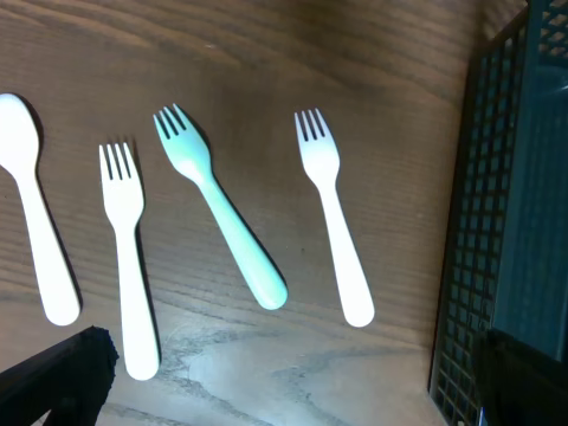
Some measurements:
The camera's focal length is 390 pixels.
Would cropping away the right half of this picture keep the part of the black basket at 553,273 in view?
A. yes
B. no
B.
Pulling the teal fork at 182,141 to centre it in the picture: is the trailing edge its left or right side?
A. left
B. right
A.
Which vertical line of a 3x3 composition grid lies farther from the black basket at 553,273: left or right?
A. left
B. right
A.
